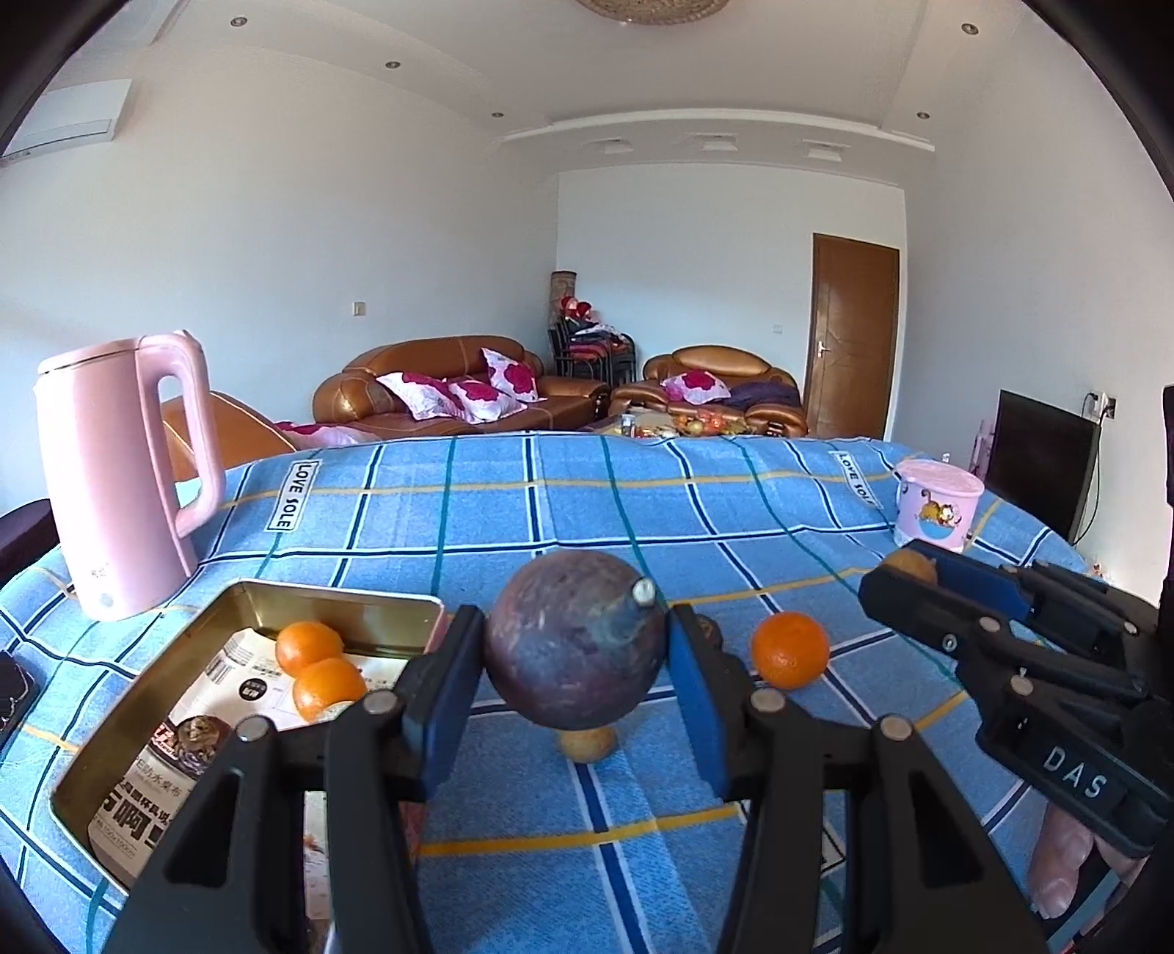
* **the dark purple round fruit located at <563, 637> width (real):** 4.5 cm
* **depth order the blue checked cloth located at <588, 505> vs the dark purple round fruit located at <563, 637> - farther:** The blue checked cloth
